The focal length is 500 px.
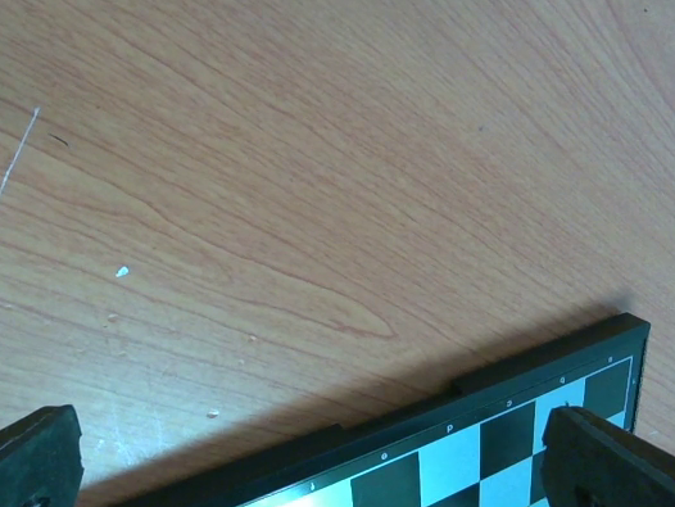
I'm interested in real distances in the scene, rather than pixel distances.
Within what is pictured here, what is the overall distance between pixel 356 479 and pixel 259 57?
0.516 ft

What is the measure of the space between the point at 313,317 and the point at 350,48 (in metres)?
0.10

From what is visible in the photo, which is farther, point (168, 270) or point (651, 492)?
point (168, 270)

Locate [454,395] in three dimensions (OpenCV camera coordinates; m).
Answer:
(0.051, 0.062, 0.220)

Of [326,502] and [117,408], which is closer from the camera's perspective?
[117,408]

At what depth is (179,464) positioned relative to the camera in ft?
0.58

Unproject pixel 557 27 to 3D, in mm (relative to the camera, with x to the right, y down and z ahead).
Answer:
(86, -88, 200)

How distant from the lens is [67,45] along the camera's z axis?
13.0 cm

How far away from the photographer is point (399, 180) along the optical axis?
0.19 metres

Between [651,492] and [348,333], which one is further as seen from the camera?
[348,333]

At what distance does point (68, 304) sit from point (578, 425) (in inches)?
5.41

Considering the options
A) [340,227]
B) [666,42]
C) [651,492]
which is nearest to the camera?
[651,492]

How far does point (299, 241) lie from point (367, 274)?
3.2cm

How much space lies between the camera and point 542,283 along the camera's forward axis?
23.6 cm

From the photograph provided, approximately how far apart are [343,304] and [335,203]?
0.04 metres

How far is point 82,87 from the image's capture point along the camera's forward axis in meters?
0.13

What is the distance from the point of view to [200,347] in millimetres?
170

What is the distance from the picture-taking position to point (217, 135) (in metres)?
0.15

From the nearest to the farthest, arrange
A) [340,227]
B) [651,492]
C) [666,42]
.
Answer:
1. [651,492]
2. [340,227]
3. [666,42]

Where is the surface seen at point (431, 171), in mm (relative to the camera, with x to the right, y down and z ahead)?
(35, -31, 193)

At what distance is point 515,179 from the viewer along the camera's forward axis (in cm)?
21.2

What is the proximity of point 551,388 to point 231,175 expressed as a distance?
0.569ft

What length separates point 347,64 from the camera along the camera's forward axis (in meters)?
0.17
